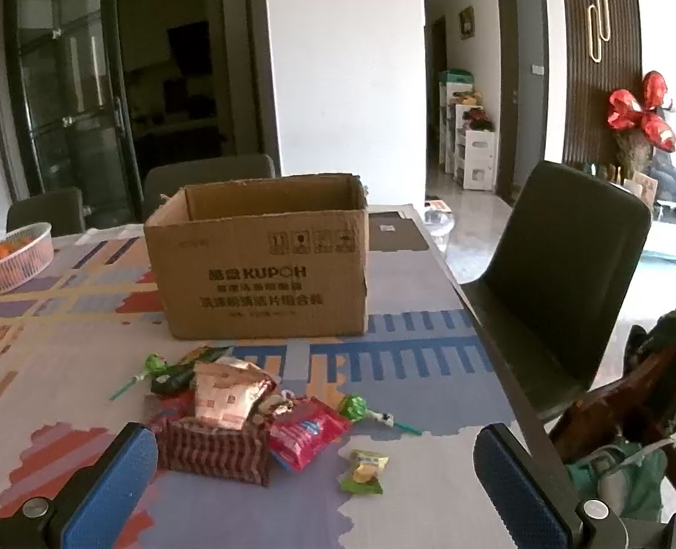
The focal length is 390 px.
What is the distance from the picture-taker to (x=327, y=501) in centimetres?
25.1

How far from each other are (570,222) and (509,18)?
3169 millimetres

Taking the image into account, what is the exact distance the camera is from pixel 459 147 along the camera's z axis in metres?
3.606

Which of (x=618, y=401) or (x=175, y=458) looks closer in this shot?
(x=175, y=458)

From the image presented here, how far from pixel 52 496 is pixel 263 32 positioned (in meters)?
1.542

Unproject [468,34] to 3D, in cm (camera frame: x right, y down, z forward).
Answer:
(144.9, -266.7, 350.4)

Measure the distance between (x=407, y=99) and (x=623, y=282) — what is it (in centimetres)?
113.2

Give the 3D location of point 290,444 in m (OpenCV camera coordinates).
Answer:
(-0.034, 0.126, 0.268)

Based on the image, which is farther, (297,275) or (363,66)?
(363,66)

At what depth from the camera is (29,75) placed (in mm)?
1353

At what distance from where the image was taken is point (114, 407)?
33.2 centimetres

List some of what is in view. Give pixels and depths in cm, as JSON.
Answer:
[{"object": "brown patterned packet", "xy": [216, 450], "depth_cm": 26.7}, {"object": "small yellow-green candy", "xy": [364, 470], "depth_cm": 25.9}, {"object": "beige packet", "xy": [225, 396], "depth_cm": 29.7}, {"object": "open cardboard box", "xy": [263, 260], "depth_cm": 37.8}, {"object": "red packet", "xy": [307, 433], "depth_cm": 27.6}]

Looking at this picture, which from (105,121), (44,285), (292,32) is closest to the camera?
(44,285)

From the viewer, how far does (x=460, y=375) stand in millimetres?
367

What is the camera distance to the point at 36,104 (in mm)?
1440

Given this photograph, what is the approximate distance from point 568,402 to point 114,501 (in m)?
0.732

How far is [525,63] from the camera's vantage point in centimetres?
283.6

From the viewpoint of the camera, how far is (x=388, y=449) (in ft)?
0.960
